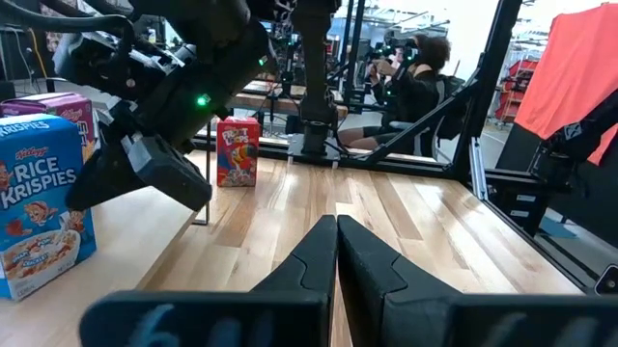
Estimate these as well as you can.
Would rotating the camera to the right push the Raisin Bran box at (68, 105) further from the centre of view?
yes
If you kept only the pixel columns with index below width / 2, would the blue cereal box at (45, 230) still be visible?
yes
